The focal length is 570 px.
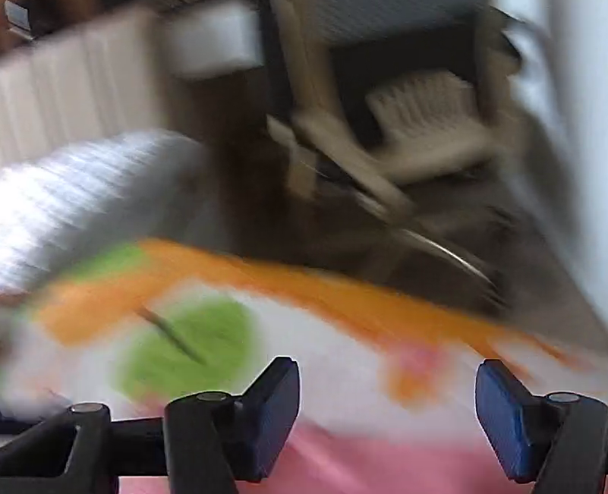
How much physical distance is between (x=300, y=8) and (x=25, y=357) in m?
0.671

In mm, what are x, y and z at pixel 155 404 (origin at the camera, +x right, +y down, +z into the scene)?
(-116, 119, 412)

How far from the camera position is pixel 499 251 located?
4.561 feet

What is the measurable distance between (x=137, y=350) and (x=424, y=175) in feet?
2.318

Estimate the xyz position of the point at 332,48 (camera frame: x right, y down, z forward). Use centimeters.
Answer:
(4.4, -35.2, 96.4)

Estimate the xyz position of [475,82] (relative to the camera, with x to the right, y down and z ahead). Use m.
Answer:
(0.334, -0.329, 1.053)

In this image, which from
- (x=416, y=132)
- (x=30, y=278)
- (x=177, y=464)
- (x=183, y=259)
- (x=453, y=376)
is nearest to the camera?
(x=177, y=464)

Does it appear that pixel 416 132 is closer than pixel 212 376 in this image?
No

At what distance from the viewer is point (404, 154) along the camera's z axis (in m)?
1.027

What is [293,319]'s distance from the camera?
45.3 centimetres

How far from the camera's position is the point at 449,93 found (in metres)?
1.039

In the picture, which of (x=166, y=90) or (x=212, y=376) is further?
(x=166, y=90)

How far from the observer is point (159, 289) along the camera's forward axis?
57.4cm

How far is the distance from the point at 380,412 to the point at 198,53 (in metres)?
1.315

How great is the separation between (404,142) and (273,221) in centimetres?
82.3

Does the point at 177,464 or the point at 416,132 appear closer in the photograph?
the point at 177,464

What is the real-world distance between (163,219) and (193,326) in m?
0.786

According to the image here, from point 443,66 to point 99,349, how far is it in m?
0.827

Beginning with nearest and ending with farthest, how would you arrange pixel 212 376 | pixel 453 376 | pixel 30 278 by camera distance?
pixel 453 376, pixel 212 376, pixel 30 278

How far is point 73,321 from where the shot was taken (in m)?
0.575

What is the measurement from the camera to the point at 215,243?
60.29 inches

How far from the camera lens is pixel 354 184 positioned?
1.071 m

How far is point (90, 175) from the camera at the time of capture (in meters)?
1.158
